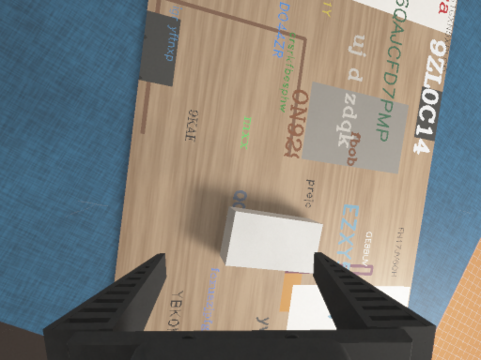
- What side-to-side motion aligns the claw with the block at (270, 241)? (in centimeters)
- Maybe 2.7 cm to the right.
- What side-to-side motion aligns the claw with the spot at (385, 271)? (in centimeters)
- Maybe 16.4 cm to the right.
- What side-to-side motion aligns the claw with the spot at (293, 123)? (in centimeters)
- Maybe 5.2 cm to the right.
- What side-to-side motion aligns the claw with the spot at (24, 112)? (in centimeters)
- Maybe 16.3 cm to the left.
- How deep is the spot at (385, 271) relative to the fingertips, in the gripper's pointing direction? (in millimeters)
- 130 mm ahead.
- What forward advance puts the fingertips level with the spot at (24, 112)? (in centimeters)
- 6.2 cm in the pointing direction.
